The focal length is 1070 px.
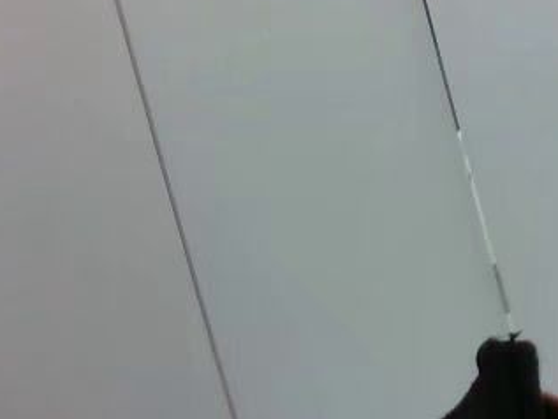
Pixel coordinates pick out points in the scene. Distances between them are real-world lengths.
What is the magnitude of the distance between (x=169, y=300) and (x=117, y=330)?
0.154 ft

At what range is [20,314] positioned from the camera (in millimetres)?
482

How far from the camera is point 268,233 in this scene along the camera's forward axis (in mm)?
670

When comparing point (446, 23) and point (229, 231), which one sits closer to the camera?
point (229, 231)

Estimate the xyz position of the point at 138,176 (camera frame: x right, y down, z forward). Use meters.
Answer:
(-0.075, -0.017, 0.573)

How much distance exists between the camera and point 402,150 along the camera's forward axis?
33.34 inches

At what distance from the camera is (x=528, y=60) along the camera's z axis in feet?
2.944

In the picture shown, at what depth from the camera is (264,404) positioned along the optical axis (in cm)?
63.0

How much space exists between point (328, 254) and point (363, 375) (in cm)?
8.7

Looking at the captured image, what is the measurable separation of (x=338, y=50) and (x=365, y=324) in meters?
0.205

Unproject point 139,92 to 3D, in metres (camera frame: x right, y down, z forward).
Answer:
(-0.077, -0.065, 0.590)

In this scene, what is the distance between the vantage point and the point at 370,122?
0.812 meters

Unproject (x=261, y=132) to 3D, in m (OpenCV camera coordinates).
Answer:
(-0.011, -0.049, 0.685)

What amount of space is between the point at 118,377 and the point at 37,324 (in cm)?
6.0

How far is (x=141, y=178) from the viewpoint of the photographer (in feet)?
1.883

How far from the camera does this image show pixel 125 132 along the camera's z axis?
0.570m

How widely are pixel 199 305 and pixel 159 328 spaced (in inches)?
1.59

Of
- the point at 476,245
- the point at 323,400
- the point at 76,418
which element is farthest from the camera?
the point at 476,245

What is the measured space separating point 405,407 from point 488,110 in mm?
287

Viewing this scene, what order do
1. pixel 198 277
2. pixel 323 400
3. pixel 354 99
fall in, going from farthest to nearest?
pixel 354 99 > pixel 323 400 > pixel 198 277

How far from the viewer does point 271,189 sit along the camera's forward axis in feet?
2.242

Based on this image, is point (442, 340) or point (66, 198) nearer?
point (66, 198)

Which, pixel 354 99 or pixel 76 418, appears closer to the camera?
pixel 76 418
